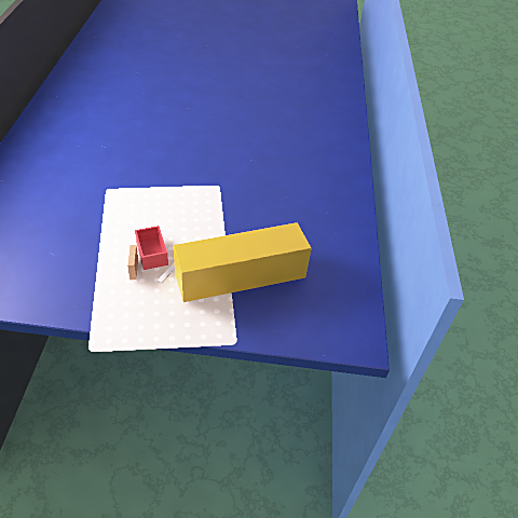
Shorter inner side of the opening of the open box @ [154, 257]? 4.5 centimeters
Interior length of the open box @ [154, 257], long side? 7.6 centimeters
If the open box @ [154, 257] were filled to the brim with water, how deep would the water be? 3.4 centimeters
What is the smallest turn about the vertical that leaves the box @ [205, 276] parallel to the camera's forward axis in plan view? 68 degrees
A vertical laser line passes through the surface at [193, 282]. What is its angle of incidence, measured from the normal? 90 degrees
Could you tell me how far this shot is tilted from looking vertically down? 44 degrees
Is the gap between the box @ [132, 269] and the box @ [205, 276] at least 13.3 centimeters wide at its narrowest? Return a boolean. false
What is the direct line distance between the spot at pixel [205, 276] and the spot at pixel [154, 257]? 13.5 centimeters
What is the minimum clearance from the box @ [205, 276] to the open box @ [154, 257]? 3.0 centimeters
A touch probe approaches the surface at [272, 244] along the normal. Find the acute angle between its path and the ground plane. 90 degrees
